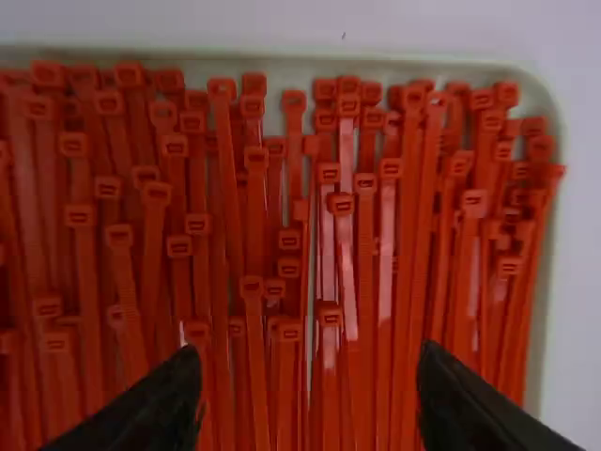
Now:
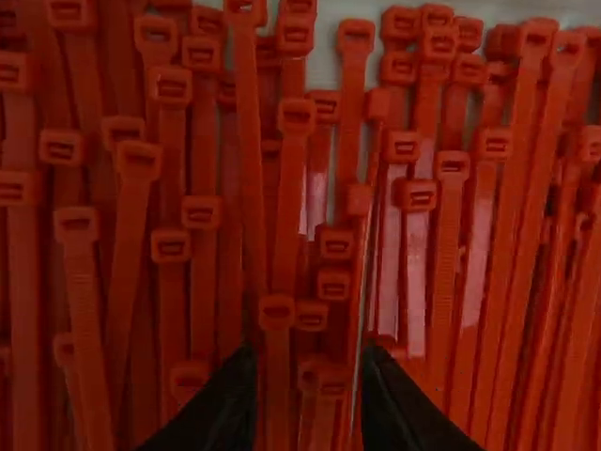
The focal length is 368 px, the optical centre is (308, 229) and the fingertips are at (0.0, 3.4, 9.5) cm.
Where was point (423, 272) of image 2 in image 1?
[351, 255]
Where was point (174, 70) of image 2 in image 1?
[176, 136]
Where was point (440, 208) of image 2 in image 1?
[359, 211]
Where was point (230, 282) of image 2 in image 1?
[219, 268]
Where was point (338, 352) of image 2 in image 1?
[295, 311]
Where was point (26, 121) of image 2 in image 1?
[85, 173]
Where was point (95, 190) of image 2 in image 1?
[129, 212]
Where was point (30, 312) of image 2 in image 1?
[92, 293]
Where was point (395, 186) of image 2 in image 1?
[326, 199]
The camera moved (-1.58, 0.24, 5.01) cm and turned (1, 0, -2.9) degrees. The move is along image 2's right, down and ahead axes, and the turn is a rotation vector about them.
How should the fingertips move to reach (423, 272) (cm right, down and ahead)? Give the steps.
In image 1: (351, 255)
Lens distortion: small
With the camera's turn undone = (351, 255) rotated by (-1, 0, 2.9) degrees = (350, 264)
Shift in x = 350 - 423 = -73 px
Pixels from centre = 350 - 308 = 42 px
Depth = (focal length * move right - pixels from centre * move ahead) / shift = (368 * (-1.58) - 42 * 5.01) / (-73) = (-581.44 - 210.42) / (-73) = -791.86 / (-73) = 10.8 cm
Right of the camera = (x - centre x) * depth / focal length = (423 - 308) * 10.8 / 368 = 3.4 cm
Down from the camera = (y - centre y) * depth / focal length = (272 - 229) * 10.8 / 368 = 1.3 cm
Offset = (right, down, depth) - fingertips = (3.4, 1.3, 10.8) - (0.0, 3.4, 9.5) = (3.4, -2.1, 1.3) cm
Between the fingers? no
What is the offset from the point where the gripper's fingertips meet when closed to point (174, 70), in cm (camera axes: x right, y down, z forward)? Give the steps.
In image 1: (176, 136)
Lens distortion: small
With the camera's turn undone = (176, 136) rotated by (-1, 0, 2.9) degrees = (181, 136)
Shift in y = 136 - 70 = 66 px
Pixels from centre = 136 - 229 = -93 px
Depth = (focal length * move down - pixels from centre * move ahead) / shift = (368 * 0.24 - (-93) * 5.01) / 66 = (88.32 - (-465.93)) / 66 = 554.25 / 66 = 8.4 cm
Right of the camera = (x - centre x) * depth / focal length = (174 - 308) * 8.4 / 368 = -3.1 cm
Down from the camera = (y - centre y) * depth / focal length = (70 - 229) * 8.4 / 368 = -3.6 cm
Offset = (right, down, depth) - fingertips = (-3.1, -3.6, 8.4) - (0.0, 3.4, 9.5) = (-3.1, -7.0, -1.1) cm
Between the fingers? no
